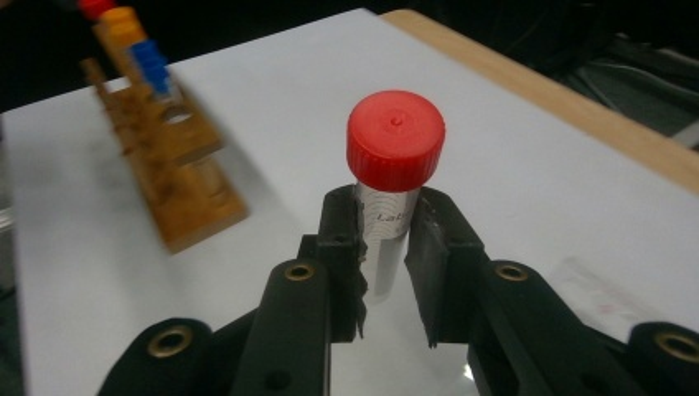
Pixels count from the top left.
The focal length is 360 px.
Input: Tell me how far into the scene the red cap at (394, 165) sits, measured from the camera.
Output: Approx. 61 millimeters.
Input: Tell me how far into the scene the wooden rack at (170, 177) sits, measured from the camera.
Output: Approx. 314 millimeters.
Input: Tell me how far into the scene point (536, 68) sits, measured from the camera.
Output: Approx. 1484 millimeters.
